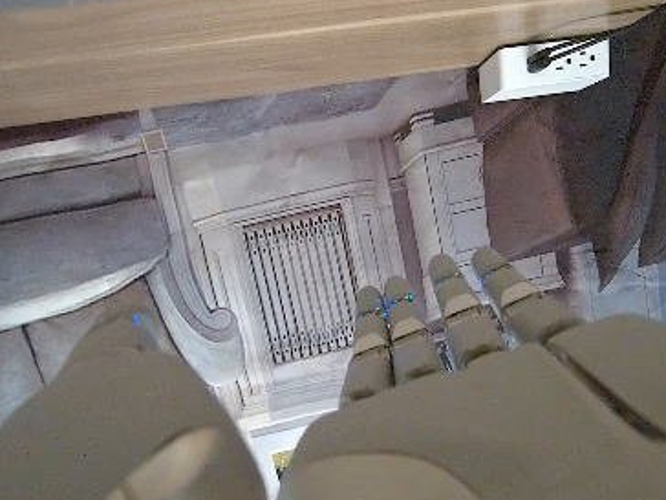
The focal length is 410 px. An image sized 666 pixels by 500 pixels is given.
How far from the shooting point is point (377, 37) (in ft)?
1.378

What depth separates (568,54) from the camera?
1.484 feet

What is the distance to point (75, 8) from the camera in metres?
0.297

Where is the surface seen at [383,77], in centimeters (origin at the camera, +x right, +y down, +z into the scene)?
(7.0, -21.3, 55.7)

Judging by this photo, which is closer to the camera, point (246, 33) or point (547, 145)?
point (246, 33)

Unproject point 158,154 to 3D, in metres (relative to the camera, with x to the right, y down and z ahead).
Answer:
(-0.227, -0.114, 0.557)

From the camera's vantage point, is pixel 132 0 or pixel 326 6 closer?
pixel 132 0

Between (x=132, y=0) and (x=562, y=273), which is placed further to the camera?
(x=562, y=273)

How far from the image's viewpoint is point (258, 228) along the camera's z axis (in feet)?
1.859

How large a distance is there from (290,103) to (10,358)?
47.7 cm

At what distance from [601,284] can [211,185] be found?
60.3 centimetres

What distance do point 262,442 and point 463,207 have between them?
42.5cm

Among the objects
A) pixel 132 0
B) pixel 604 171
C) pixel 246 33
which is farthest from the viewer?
pixel 604 171

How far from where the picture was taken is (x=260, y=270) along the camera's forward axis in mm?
570

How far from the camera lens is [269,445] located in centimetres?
59.0

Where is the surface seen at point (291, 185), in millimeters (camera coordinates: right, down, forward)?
(-54, -80, 565)

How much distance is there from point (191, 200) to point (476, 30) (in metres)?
0.399

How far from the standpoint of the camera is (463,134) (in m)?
0.569

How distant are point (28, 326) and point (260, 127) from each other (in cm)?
38.7

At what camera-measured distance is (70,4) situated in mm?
292

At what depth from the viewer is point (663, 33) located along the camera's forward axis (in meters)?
0.575

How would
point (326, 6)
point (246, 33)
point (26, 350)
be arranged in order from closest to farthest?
point (326, 6)
point (246, 33)
point (26, 350)

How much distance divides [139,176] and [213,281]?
0.515 feet
